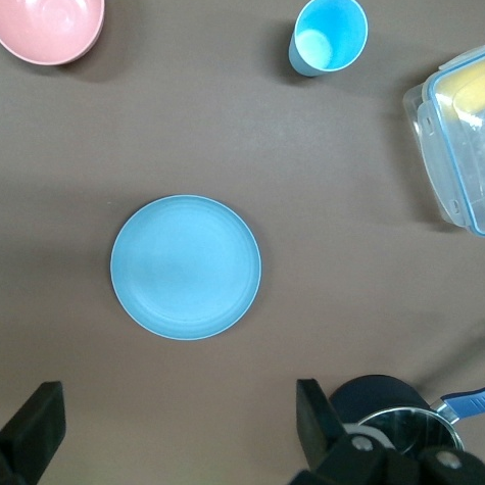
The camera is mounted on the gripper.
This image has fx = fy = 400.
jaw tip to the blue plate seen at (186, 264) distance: 38cm
